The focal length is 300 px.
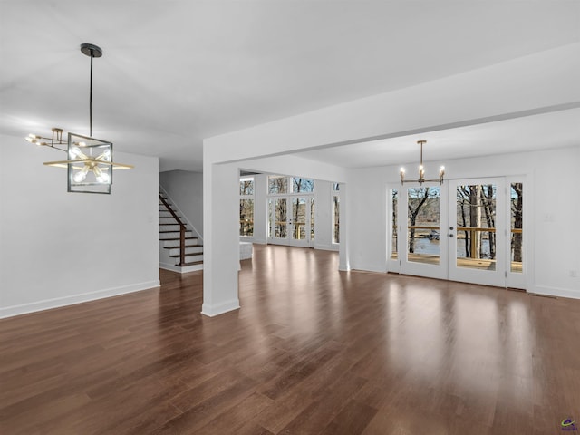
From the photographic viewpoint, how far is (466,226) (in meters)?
6.12

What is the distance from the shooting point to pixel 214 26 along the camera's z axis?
5.61ft

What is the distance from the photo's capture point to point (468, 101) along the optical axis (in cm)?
218

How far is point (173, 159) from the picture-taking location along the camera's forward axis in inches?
244

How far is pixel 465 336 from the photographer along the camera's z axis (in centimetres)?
357

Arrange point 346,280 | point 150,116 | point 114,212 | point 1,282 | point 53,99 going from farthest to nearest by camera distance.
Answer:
point 346,280 → point 114,212 → point 1,282 → point 150,116 → point 53,99

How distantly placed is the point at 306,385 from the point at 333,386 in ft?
0.73

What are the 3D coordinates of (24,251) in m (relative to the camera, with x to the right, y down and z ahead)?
(-3.79, 0.49, 4.35)

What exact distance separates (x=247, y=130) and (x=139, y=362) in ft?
9.13

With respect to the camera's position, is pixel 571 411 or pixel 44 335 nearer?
pixel 571 411

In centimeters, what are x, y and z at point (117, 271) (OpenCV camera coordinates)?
(-307, 96, 541)

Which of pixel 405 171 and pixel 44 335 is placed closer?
pixel 44 335

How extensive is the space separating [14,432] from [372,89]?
3569 millimetres

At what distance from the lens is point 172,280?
6.52 metres

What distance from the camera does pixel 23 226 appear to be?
4.34 m

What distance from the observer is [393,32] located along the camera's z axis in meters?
1.74

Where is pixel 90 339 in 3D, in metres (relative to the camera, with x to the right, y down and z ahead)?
(-2.31, 1.41, 3.52)

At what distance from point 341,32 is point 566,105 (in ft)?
4.91

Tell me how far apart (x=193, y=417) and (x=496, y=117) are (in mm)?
3005

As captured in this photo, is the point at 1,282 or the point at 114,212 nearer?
the point at 1,282

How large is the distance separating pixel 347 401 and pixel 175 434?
126 cm

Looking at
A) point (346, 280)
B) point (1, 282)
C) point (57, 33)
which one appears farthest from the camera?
point (346, 280)

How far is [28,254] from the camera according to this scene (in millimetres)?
4387
